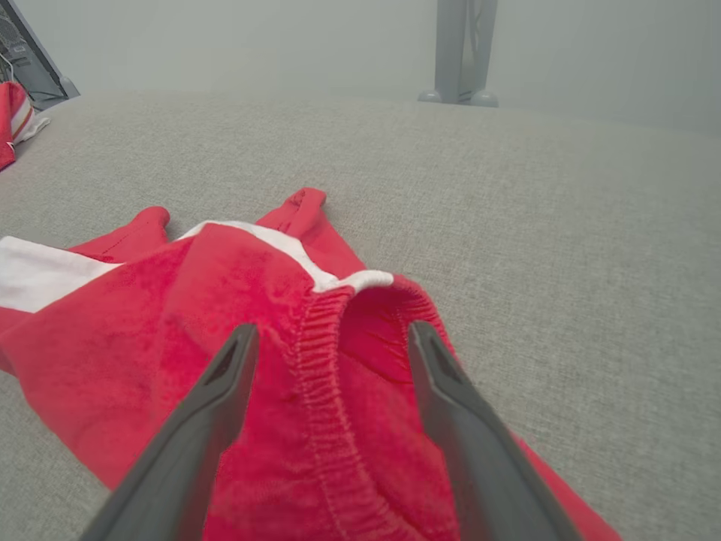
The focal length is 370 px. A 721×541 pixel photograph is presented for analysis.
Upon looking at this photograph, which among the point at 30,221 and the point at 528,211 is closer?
the point at 528,211

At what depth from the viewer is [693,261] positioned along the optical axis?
0.18 metres

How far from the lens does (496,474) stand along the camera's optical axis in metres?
0.06

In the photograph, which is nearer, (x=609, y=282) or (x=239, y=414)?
(x=239, y=414)

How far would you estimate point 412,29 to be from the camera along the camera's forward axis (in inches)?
21.39

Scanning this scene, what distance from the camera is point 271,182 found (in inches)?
9.98

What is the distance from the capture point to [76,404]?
0.452ft

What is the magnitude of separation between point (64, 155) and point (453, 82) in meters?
0.51

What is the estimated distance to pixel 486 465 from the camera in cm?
6.6

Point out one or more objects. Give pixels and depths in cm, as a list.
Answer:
- elastic waistband (328, 361): 10.5 cm

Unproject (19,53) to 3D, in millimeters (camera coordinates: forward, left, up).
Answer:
(1143, 1131, 726)

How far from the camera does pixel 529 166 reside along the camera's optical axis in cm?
24.2

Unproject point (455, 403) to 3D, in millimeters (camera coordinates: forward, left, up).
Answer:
(80, -20, -29)

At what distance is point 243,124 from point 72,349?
24.6cm

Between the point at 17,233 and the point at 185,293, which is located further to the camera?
the point at 17,233

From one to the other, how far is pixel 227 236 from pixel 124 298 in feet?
0.18

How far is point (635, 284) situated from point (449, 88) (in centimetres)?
49.2

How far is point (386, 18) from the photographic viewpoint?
546 millimetres
